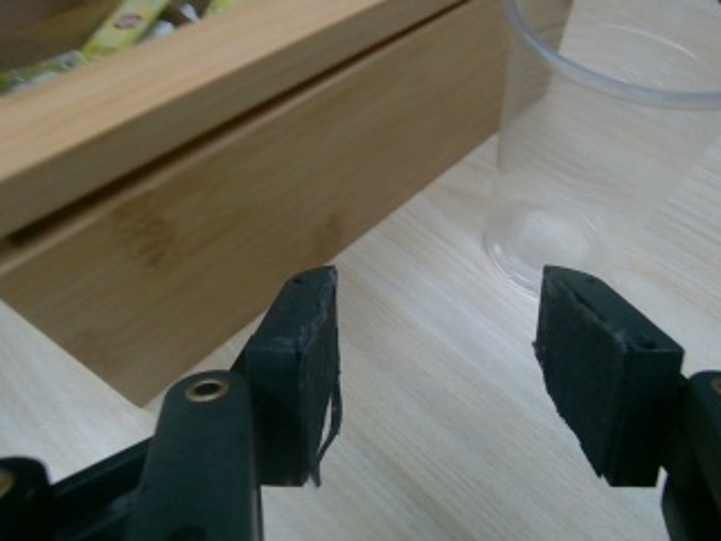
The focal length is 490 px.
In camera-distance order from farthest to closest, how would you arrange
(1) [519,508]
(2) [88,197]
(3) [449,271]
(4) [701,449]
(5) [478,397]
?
(3) [449,271] → (5) [478,397] → (1) [519,508] → (2) [88,197] → (4) [701,449]

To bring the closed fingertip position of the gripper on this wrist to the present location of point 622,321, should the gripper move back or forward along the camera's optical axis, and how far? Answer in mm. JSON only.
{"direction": "back", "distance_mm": 41}

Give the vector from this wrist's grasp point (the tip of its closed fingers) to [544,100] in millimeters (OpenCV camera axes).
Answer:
(28, -48, 4)

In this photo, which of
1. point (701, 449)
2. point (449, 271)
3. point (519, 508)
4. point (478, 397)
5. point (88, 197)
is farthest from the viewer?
point (449, 271)

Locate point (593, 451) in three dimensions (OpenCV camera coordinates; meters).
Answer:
(0.036, 0.028, 0.074)

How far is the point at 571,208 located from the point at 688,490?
8.9 cm

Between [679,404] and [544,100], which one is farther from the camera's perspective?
[544,100]

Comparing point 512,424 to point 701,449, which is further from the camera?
point 512,424

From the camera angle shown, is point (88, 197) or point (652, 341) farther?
point (88, 197)

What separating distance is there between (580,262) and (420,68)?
8.3 cm

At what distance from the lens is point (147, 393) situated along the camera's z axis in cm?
16.0

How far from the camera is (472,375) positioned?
0.533 ft

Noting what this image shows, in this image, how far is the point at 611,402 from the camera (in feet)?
0.224

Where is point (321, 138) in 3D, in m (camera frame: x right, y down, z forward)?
(-0.011, -0.039, 0.145)

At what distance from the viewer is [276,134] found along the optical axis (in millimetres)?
132

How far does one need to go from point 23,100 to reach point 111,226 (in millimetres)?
30

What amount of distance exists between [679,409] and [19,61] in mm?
187

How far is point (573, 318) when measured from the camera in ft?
0.261

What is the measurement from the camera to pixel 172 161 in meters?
0.117

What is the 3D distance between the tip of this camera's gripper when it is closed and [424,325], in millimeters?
64

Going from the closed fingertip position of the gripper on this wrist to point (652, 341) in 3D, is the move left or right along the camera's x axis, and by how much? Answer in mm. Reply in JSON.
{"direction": "right", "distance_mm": 24}

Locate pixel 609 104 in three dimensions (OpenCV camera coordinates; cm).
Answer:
(5.4, -3.6, 10.2)

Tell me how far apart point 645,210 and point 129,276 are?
5.51 inches

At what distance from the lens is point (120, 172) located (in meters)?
0.107

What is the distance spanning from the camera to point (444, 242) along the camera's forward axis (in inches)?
7.66

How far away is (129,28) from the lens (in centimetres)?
14.7

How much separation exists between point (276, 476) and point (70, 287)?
0.073 m
